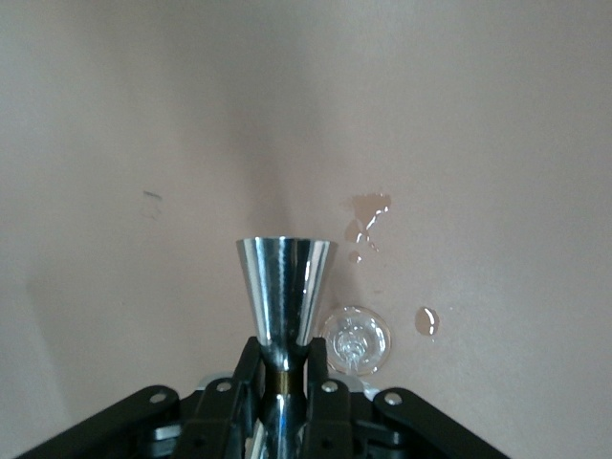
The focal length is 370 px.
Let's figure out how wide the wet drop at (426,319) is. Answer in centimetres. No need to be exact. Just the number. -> 2
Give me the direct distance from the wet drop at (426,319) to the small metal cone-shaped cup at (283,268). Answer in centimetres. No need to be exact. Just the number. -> 24
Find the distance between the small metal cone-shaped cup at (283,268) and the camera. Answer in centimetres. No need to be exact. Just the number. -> 13
